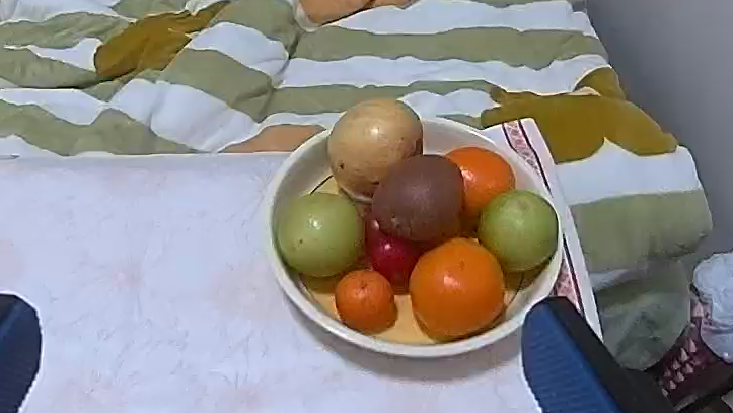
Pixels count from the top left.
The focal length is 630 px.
In terms of the image's left and right, which way does the brown kiwi near (417, 196) go to reach the white bowl near (304, 168)?
left
Is the brown kiwi near (417, 196) wider than a width of 2.7 centimeters?
Yes
